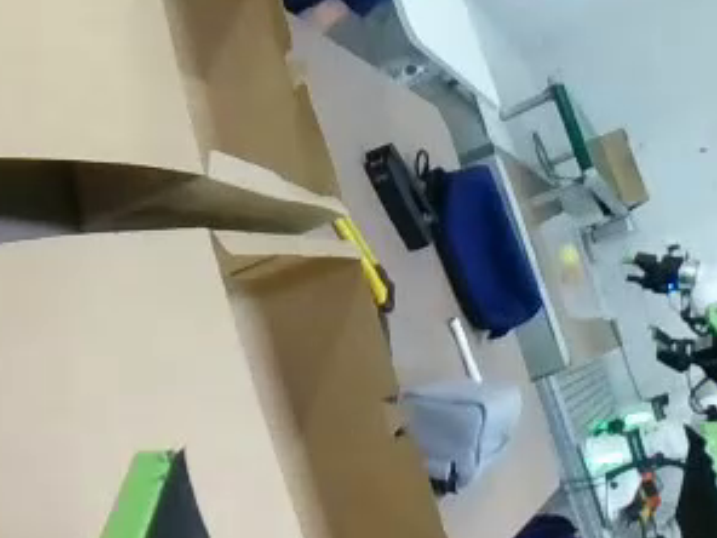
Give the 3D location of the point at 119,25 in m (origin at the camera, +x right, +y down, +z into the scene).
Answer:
(-0.120, -0.119, 0.417)

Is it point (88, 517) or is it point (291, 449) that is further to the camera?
point (291, 449)

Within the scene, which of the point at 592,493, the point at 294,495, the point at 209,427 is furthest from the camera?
the point at 592,493

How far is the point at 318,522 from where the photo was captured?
1.943 feet

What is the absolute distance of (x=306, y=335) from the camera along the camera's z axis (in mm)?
611

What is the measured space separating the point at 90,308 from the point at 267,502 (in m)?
0.123

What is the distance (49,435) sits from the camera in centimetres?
32.0

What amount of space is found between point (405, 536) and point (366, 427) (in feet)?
0.262

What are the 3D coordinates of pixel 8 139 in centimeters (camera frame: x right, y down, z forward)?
(-15.0, -5.3, 35.3)

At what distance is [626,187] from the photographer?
8.919 feet

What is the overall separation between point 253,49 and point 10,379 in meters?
0.381

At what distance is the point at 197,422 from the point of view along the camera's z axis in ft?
1.249

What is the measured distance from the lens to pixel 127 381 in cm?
35.8

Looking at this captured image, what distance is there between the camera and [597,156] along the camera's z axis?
2320mm

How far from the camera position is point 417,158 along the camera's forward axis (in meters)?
1.089

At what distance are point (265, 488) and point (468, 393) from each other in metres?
0.439

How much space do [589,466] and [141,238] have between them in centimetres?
182.1

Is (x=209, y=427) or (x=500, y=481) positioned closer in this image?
(x=209, y=427)

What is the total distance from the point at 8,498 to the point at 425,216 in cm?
73.0

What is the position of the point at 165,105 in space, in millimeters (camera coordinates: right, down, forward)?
(-98, -81, 432)

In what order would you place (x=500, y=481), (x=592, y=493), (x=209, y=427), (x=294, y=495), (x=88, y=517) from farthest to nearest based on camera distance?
(x=592, y=493)
(x=500, y=481)
(x=294, y=495)
(x=209, y=427)
(x=88, y=517)

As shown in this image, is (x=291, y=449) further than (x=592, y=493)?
No

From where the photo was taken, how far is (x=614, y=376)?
2764 millimetres
